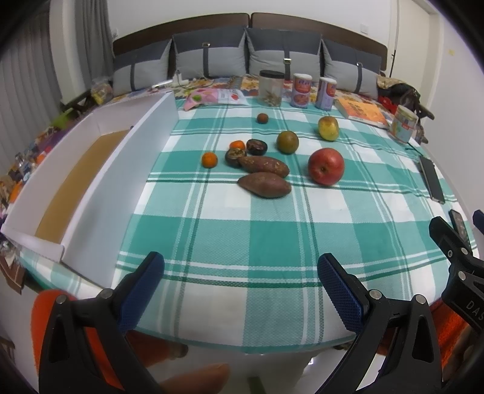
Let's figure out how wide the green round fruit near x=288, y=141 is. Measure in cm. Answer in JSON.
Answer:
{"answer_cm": 4.7}
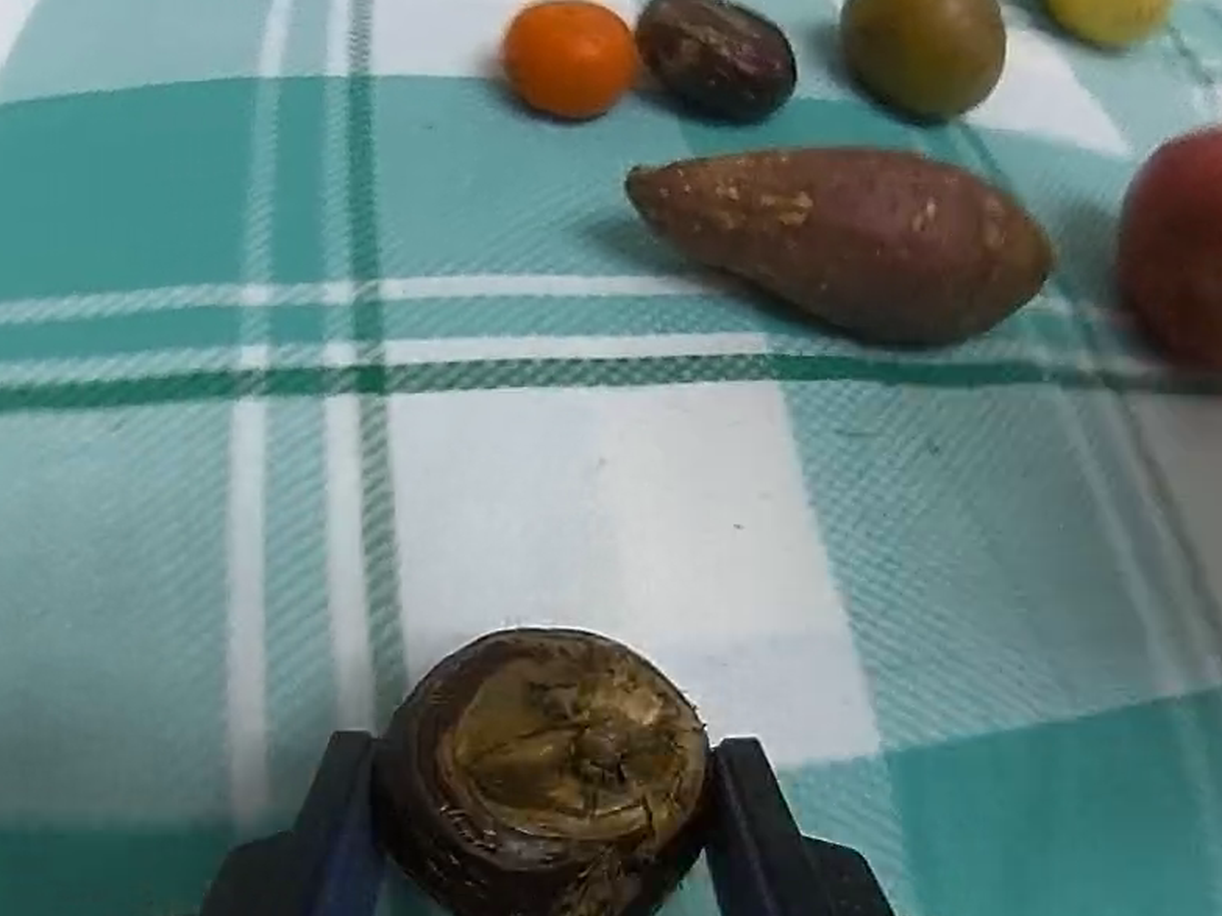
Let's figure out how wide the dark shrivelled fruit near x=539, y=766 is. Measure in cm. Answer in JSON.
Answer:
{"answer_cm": 4.0}
